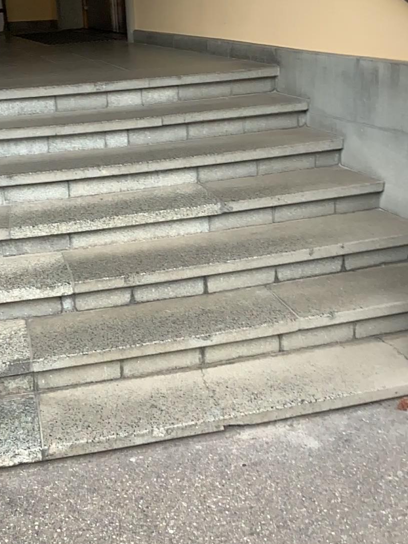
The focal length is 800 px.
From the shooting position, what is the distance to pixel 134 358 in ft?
9.46

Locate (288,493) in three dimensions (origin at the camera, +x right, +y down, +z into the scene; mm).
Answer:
(243, 641, 2367)

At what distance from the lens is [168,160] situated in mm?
3714

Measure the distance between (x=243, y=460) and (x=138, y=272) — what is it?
974 mm

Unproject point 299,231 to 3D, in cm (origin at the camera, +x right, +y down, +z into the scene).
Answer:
(41, -17, 343)

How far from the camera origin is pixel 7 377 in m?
2.76

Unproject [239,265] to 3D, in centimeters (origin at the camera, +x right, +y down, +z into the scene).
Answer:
(15, -3, 326)

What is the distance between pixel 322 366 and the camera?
2.90 m

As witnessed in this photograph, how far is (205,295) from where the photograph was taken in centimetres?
313

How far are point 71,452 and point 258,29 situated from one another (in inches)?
113

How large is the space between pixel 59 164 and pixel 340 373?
162 centimetres

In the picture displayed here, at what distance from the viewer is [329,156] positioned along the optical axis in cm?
389

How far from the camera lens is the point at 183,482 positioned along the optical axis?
2.42 meters

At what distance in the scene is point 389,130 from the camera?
351 centimetres

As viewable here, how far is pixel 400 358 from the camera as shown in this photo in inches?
116
